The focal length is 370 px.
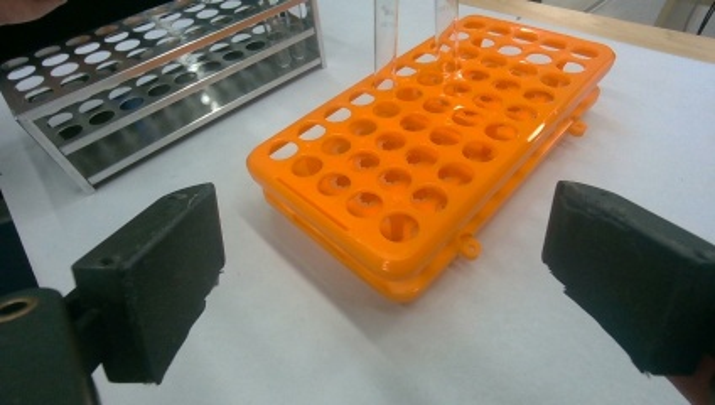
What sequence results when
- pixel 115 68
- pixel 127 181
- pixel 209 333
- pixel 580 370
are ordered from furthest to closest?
1. pixel 127 181
2. pixel 115 68
3. pixel 209 333
4. pixel 580 370

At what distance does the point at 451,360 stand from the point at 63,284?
23.4 centimetres

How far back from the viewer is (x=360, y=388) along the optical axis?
0.560 feet

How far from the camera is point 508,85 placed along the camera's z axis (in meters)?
0.244

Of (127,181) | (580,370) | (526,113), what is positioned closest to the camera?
(580,370)

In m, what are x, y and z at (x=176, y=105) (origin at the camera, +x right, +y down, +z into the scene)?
(-0.149, -0.080, 0.301)

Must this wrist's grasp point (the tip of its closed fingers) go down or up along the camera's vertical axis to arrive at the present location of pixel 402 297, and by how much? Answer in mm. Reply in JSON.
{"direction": "down", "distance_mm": 41}

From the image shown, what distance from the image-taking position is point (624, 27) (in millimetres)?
413

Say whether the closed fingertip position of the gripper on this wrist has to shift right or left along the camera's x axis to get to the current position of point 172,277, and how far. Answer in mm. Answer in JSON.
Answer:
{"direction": "left", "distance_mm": 45}

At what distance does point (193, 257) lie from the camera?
3.04 inches

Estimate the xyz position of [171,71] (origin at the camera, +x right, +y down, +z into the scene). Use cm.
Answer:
(-15.7, -11.0, 30.9)

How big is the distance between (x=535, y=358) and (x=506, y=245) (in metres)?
0.065

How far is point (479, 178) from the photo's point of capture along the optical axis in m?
0.186

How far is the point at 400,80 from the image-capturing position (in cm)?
25.6

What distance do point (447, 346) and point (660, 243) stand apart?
0.132 m

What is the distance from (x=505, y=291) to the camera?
197 mm

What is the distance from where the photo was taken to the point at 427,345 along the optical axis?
182 mm

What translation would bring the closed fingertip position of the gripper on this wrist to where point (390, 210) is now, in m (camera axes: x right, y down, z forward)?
(0.007, -0.003, 0.066)

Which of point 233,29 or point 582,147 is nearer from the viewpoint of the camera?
point 582,147

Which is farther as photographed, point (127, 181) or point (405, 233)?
point (127, 181)

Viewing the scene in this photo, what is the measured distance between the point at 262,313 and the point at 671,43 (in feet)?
1.578

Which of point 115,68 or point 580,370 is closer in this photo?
point 580,370

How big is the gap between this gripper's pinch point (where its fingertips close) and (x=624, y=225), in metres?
0.060

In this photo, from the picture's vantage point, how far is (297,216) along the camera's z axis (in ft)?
0.717

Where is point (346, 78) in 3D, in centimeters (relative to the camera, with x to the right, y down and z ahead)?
(-1.0, -12.1, 35.9)

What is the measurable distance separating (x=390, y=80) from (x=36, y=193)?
289mm
